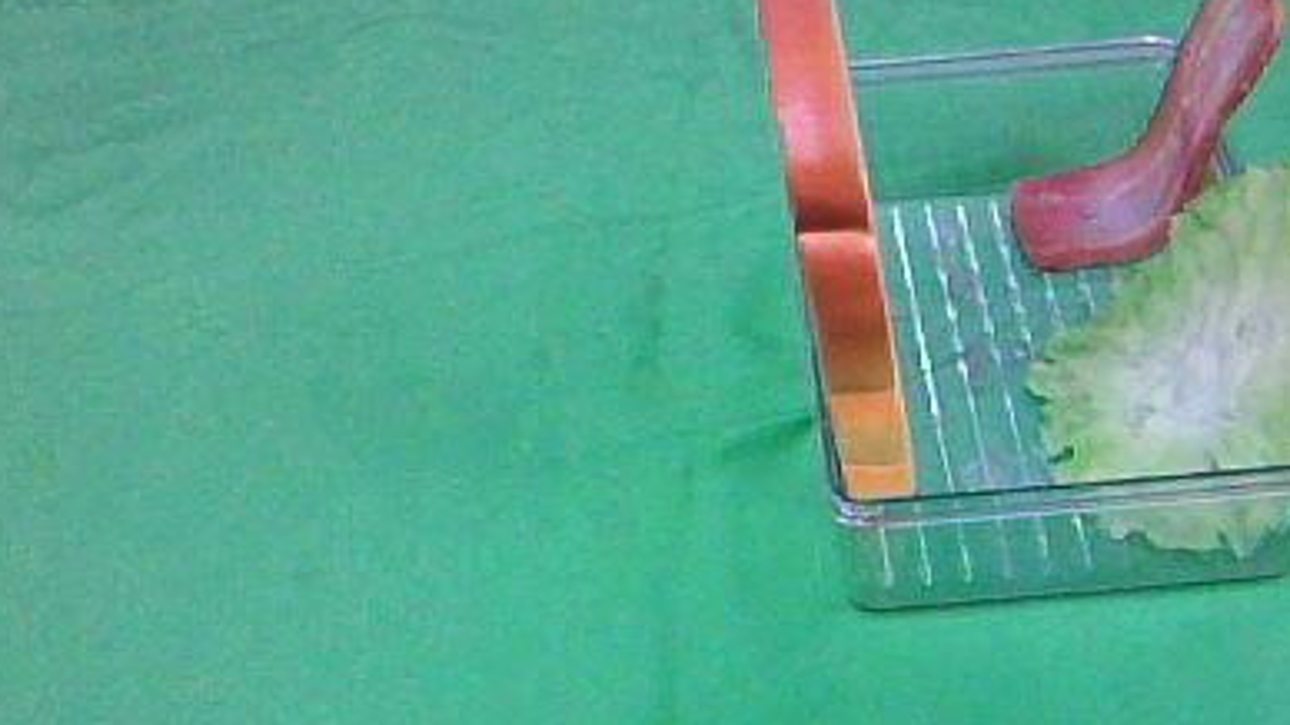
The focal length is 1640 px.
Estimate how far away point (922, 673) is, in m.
0.431
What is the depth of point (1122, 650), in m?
0.435
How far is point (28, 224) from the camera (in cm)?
56.7
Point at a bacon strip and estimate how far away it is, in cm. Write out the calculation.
Pixel: (1085, 214)
Edges: (1039, 268), (1285, 10)
Apparent size = sqrt((1285 - 1039)^2 + (268 - 10)^2) = 356 px
Real size ≈ 10.6 cm
Depth = focal length * real size / apparent size = 1640 * 10.6 / 356 = 48.8 cm
